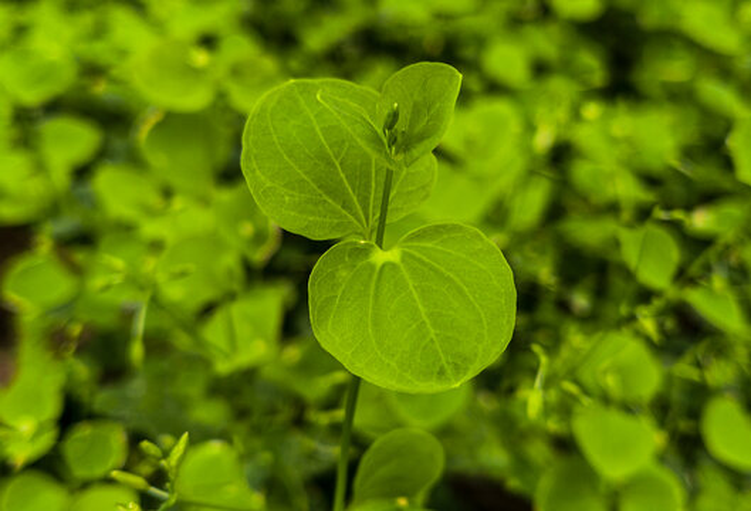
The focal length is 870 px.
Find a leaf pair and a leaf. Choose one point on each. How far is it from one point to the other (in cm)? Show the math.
Leaf pair: pixel (342, 196), depth ≈ 16.2 cm
Leaf: pixel (415, 307), depth ≈ 15.8 cm
Difference across the image ≈ 2.4 cm
Depth difference = 16.2 − 15.8 = 0.4 cm
Distance = √(difference across the image² + depth difference²) = √(2.4² + 0.4²) = 2.4 cm
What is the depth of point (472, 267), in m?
0.158
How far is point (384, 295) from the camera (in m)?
0.159
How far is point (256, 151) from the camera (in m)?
0.158
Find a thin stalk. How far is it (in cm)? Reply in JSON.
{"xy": [384, 207], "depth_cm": 15.5}
